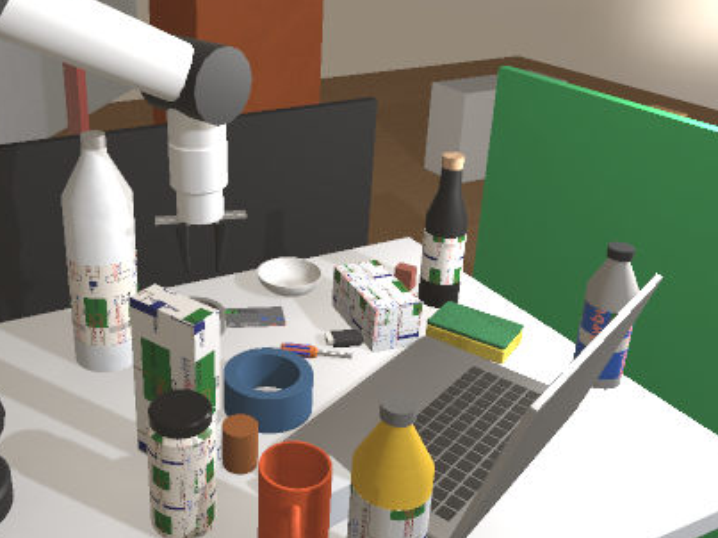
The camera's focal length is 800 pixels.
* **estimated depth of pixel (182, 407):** 751 mm
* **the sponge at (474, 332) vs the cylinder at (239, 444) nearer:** the cylinder
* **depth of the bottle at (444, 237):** 1191 mm
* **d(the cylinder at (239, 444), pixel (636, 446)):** 455 mm
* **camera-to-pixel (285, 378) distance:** 1016 mm
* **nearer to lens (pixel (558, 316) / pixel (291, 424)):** pixel (291, 424)
